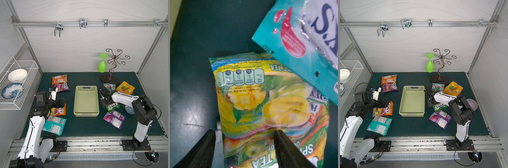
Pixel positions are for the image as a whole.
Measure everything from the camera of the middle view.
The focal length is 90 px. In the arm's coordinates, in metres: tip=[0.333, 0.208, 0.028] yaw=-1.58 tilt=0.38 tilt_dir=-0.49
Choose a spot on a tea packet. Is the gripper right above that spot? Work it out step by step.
Tea packet: pixel (265, 104)
Spot straight below the gripper: (243, 135)
Gap right in the picture ≈ 0.019 m
Gap up in the picture ≈ 0.032 m
Picture right, in the arm's axes = (cos(yaw), sin(yaw)) = (cos(-1.58), sin(-1.58)) = (-0.009, -1.000)
Picture up, in the arm's axes = (-sin(yaw), cos(yaw)) = (1.000, -0.009)
Move = gap right × picture right + gap up × picture up = 0.019 × (-0.009, -1.000) + 0.032 × (1.000, -0.009) = (0.032, -0.019) m
New position = tip + move = (0.333, 0.208) + (0.032, -0.019) = (0.365, 0.189) m
Length of the move = √(0.032² + (-0.019)²) = 0.037 m
Lined up (within 0.02 m)? 0.037 ≥ 0.02, so no
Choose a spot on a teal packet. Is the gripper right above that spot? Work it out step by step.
Teal packet: pixel (316, 43)
Spot straight below the gripper: (243, 135)
Gap right in the picture ≈ 0.060 m
Gap up in the picture ≈ 0.083 m
Picture right, in the arm's axes = (cos(yaw), sin(yaw)) = (cos(-1.58), sin(-1.58)) = (-0.009, -1.000)
Picture up, in the arm's axes = (-sin(yaw), cos(yaw)) = (1.000, -0.009)
Move = gap right × picture right + gap up × picture up = 0.060 × (-0.009, -1.000) + 0.083 × (1.000, -0.009) = (0.082, -0.061) m
New position = tip + move = (0.333, 0.208) + (0.082, -0.061) = (0.415, 0.147) m
Length of the move = √(0.082² + (-0.061)²) = 0.102 m
Lined up (within 0.02 m)? 0.102 ≥ 0.02, so no
